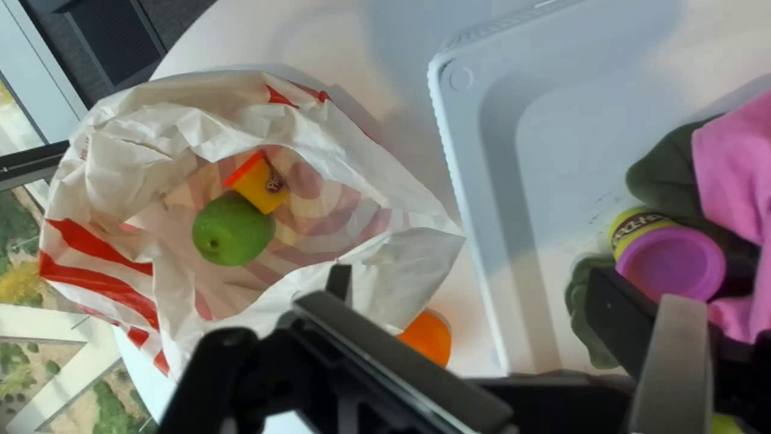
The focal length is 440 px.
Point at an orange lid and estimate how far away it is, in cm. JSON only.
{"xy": [245, 170], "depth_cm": 46.7}
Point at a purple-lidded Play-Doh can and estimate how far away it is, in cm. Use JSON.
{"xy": [671, 265], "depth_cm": 24.0}
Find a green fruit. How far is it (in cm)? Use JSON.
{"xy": [234, 232], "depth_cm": 47.3}
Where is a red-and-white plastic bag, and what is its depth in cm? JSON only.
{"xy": [114, 175], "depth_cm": 39.3}
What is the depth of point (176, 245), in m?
0.473
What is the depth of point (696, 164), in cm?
23.0
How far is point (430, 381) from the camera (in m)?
0.083
